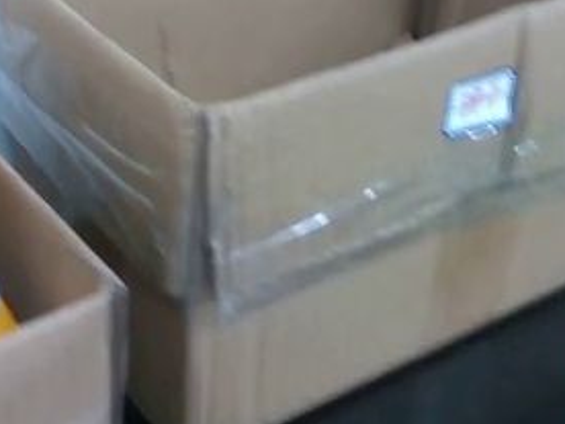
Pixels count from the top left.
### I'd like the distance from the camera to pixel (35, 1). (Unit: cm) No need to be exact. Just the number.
52

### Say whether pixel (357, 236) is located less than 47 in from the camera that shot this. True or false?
true

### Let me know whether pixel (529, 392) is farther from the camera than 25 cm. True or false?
true

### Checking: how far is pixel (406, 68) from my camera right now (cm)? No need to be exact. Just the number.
49

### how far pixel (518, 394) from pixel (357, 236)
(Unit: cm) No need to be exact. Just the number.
14

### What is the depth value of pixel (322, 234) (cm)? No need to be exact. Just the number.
51

